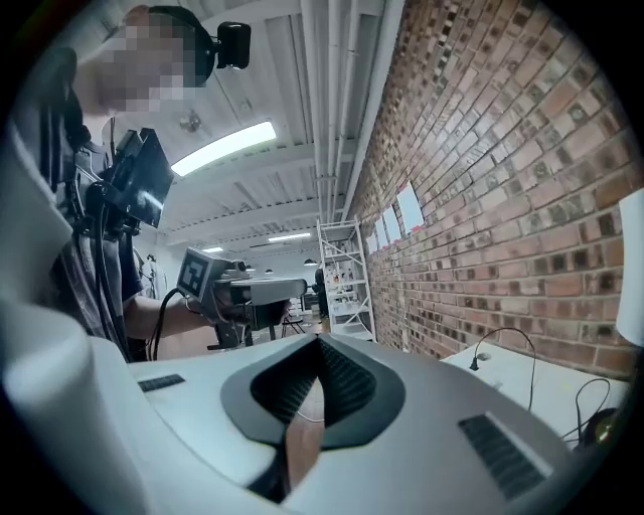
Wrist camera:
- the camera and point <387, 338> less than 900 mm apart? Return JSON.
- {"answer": false}
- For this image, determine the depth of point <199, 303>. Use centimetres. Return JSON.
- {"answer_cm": 18.0}
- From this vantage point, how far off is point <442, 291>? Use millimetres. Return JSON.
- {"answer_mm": 669}
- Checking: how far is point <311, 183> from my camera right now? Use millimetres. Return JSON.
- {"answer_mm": 2854}
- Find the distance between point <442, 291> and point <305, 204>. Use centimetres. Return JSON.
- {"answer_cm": 325.1}
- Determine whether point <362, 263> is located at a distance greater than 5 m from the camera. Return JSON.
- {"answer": false}
